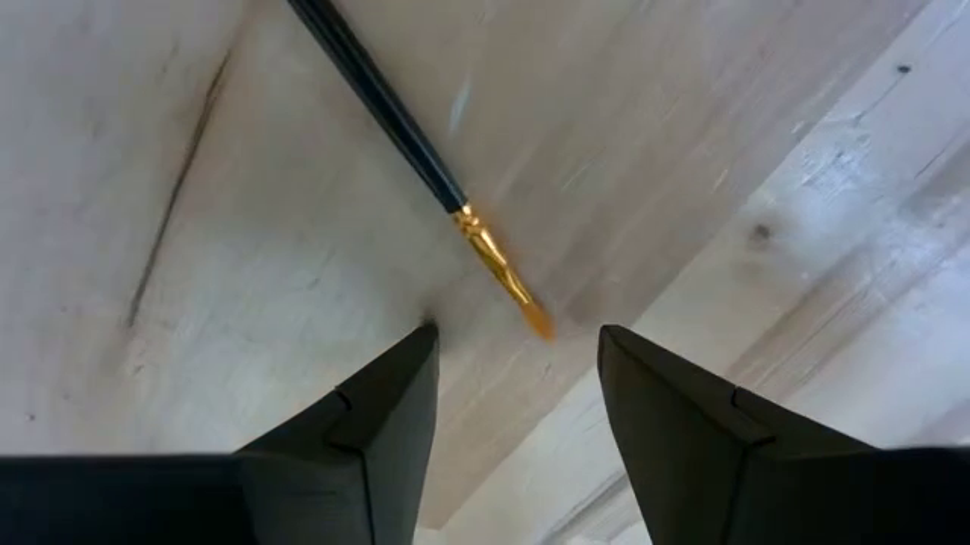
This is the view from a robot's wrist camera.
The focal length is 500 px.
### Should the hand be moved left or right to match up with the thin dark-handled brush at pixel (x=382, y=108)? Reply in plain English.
The side of the gripper that the thin dark-handled brush at pixel (x=382, y=108) is on is the left.

